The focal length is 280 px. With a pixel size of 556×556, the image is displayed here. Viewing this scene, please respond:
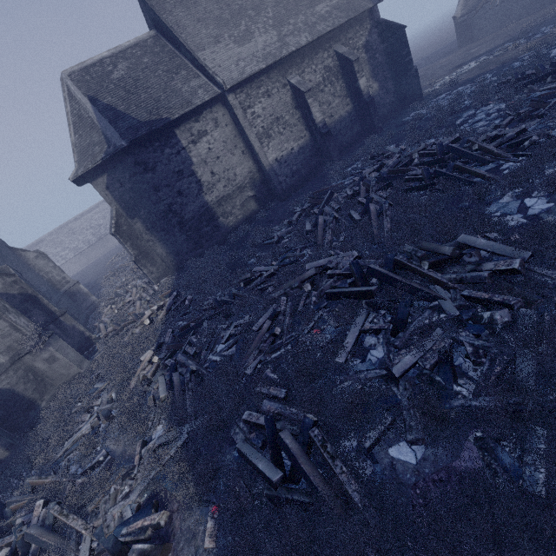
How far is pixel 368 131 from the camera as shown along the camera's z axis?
65.7 ft

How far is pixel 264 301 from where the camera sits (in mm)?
8633

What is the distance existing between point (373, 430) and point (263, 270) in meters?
7.16

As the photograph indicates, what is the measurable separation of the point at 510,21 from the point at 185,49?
33430mm

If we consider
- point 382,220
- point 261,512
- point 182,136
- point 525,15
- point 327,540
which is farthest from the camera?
point 525,15

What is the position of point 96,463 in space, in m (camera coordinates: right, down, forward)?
(-4.23, 4.33, 6.49)

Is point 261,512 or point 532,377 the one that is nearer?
point 532,377

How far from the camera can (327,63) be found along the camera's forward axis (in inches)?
708

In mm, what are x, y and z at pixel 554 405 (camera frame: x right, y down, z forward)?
(3408, 1567, 3424)

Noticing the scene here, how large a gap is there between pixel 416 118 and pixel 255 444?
19.4 meters

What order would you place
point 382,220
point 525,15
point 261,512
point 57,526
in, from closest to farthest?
1. point 261,512
2. point 57,526
3. point 382,220
4. point 525,15

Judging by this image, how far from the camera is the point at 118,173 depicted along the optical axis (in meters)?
14.9

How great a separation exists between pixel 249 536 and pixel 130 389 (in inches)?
244

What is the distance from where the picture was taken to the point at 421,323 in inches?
203

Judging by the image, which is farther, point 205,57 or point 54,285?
point 54,285

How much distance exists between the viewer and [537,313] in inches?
175

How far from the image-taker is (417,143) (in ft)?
44.2

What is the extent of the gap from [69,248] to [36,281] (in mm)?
48533

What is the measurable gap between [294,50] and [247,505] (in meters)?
20.7

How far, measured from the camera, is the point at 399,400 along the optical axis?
4.46 m

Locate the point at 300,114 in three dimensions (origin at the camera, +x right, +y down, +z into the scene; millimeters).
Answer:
(1411, -10428, 17703)

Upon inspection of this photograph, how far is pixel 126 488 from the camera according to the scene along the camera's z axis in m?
5.89

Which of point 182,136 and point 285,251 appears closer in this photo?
point 285,251
